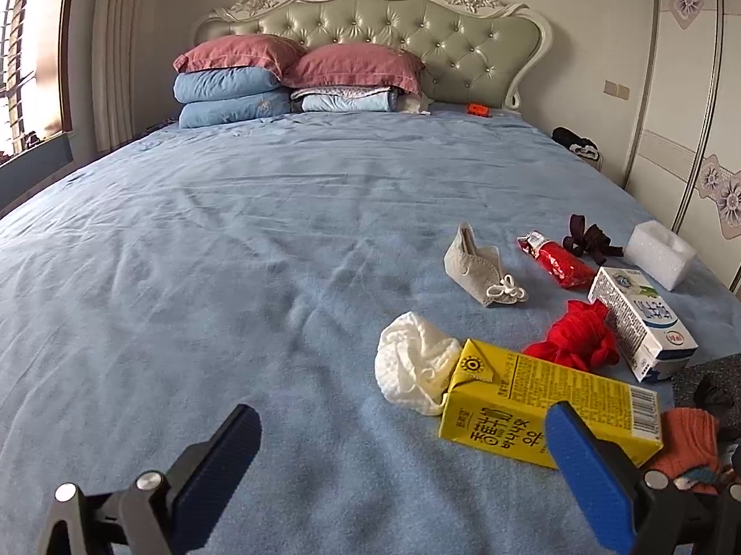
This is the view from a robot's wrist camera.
The photo shows the white crumpled tissue, relative to the red wrapper, on the left.
the depth move for the grey slipper to reach the yellow drink carton at (515, 395), relative to the camera, is closer
The answer for where the red wrapper is vertically in the image relative to the yellow drink carton at (515, 395) is up.
For the white crumpled tissue versus the red wrapper in the camera frame, the vertical direction is down.
To be horizontally centred in the photo, the yellow drink carton at (515, 395) would need to move left.
